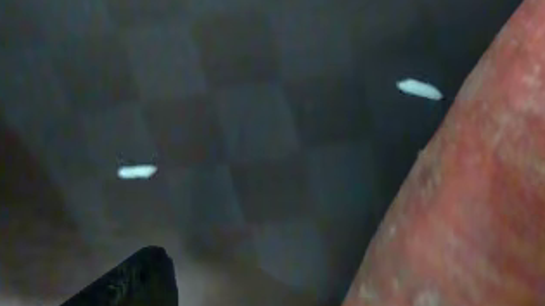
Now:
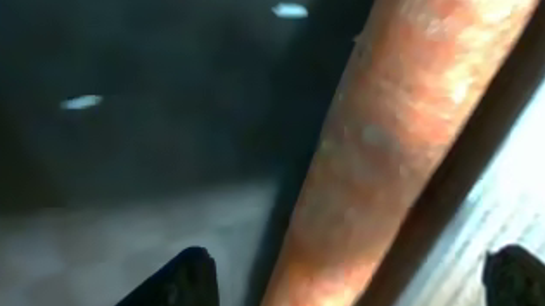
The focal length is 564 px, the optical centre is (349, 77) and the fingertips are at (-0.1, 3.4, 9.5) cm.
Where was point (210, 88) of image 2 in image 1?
[300, 173]
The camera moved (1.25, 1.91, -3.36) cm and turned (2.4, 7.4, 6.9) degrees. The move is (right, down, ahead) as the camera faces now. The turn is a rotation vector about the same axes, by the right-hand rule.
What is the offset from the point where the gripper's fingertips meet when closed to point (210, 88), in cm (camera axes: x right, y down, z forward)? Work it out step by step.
Match in image 1: (300, 173)
Lens distortion: small
Without the rotation = (300, 173) rotated by (-2.4, -7.4, -6.9) degrees = (239, 209)
Disparity in y = 209 - 88 = 121 px
Pixels from centre = 209 - 77 = 132 px
Depth = (focal length * move down - pixels from centre * move ahead) / disparity = (564 * 1.91 - 132 * (-3.36)) / 121 = (1077.24 - (-443.52)) / 121 = 1520.76 / 121 = 12.6 cm
Right of the camera = (x - centre x) * depth / focal length = (210 - 349) * 12.6 / 564 = -3.1 cm
Down from the camera = (y - centre y) * depth / focal length = (88 - 77) * 12.6 / 564 = 0.2 cm
From the fingertips = (right, down, depth) - fingertips = (-3.1, 0.2, 12.6) - (-0.1, 3.4, 9.5) = (-3.0, -3.2, 3.1) cm
Between the fingers? no
